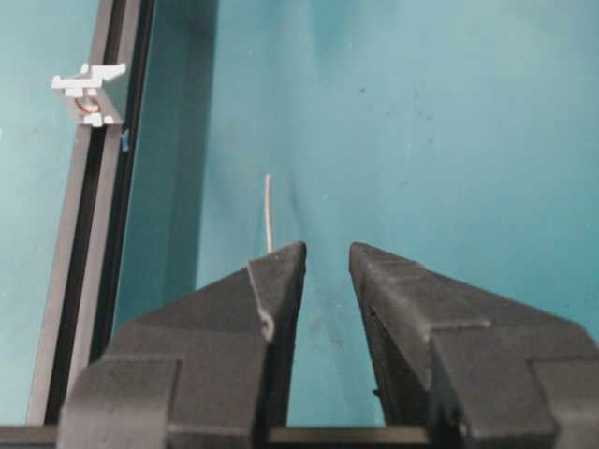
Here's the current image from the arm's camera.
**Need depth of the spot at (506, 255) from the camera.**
26.3 centimeters

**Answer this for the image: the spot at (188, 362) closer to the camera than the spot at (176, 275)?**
yep

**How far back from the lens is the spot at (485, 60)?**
30.1 centimeters

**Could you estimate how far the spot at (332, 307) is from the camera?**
25.8 centimeters

